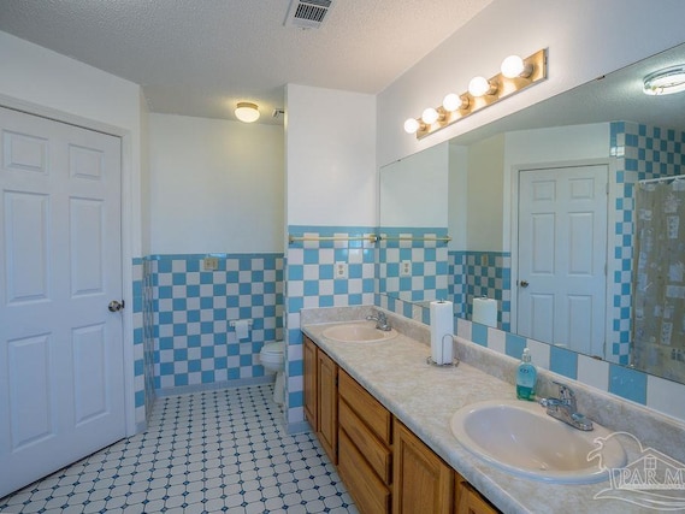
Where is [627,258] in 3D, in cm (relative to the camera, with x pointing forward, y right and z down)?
(110, 84, 0)

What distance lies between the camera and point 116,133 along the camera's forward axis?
90.2 inches

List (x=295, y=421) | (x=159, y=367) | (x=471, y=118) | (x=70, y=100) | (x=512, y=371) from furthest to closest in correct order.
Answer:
(x=159, y=367), (x=295, y=421), (x=70, y=100), (x=471, y=118), (x=512, y=371)

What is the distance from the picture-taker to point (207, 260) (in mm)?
3112

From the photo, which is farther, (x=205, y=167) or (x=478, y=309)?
(x=205, y=167)

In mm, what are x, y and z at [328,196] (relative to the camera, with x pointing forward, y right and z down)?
(2516, -100, -409)

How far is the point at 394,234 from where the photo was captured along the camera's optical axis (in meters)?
2.45

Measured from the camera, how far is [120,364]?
2357 millimetres

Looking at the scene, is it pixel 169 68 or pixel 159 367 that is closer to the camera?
pixel 169 68

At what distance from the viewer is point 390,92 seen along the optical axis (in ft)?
7.96

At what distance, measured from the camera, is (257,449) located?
229 centimetres

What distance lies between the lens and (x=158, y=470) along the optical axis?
207 centimetres

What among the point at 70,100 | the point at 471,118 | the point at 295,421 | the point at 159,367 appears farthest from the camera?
the point at 159,367

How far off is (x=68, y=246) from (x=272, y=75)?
156 cm

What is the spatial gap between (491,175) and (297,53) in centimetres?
123

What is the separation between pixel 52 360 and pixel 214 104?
198 centimetres

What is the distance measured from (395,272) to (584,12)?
156 centimetres

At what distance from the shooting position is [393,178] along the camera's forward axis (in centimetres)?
244

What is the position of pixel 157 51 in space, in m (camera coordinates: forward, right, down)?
(1.97, -0.99, -1.10)

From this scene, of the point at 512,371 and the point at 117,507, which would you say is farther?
the point at 117,507

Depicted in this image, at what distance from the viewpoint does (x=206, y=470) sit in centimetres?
207

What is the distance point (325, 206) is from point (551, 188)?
147 centimetres

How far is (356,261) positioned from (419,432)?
156 centimetres
